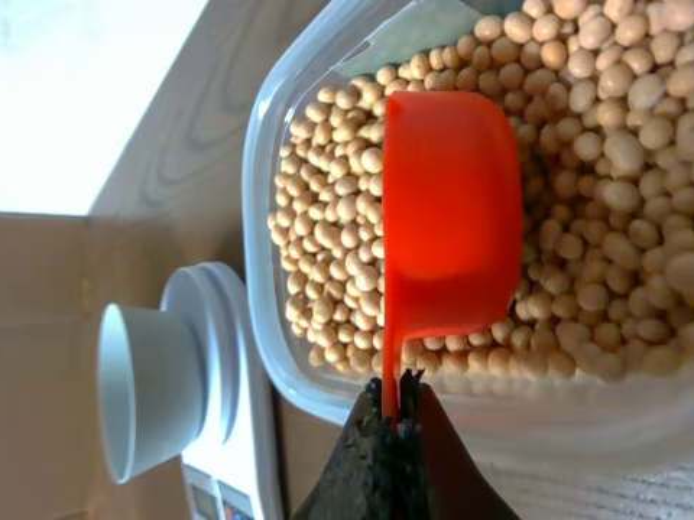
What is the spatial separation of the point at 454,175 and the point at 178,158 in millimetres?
463

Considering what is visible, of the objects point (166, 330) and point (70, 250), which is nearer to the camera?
point (166, 330)

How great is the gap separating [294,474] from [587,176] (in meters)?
0.267

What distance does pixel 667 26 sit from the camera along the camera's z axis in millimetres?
90

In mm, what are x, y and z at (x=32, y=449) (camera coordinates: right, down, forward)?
(-603, 367, 950)

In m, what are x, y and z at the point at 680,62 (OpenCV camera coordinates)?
(0.067, -0.040, 0.088)

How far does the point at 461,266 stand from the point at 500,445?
0.123ft

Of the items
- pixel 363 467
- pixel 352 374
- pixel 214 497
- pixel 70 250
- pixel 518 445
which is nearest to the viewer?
pixel 363 467

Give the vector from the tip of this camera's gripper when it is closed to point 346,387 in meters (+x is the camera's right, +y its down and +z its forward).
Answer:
(-0.007, 0.004, 0.048)

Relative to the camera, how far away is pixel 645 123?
93 mm

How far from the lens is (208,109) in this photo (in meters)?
0.430

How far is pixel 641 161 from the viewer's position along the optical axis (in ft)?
0.309

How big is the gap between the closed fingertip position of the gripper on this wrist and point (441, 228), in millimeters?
42

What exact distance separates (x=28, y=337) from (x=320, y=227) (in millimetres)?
1047

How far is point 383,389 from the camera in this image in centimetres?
8.9

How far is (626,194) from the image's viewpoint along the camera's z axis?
0.320ft

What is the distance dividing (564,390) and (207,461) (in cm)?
33.2

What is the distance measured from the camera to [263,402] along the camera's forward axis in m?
0.312

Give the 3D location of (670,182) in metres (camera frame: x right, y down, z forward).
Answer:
(0.065, -0.016, 0.089)

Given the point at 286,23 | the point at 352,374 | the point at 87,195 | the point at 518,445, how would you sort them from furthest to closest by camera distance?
the point at 87,195 → the point at 286,23 → the point at 352,374 → the point at 518,445

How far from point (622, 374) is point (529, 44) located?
8.1cm

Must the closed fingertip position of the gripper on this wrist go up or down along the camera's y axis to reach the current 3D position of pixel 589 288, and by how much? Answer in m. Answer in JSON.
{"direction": "up", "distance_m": 0.028}

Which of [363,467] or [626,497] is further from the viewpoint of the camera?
[626,497]

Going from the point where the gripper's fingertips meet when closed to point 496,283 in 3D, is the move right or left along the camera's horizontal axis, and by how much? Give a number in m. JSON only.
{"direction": "right", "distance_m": 0.025}

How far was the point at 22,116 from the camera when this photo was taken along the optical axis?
2.025 feet

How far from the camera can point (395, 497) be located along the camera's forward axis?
2.39 inches

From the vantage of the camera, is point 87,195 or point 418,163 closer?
point 418,163
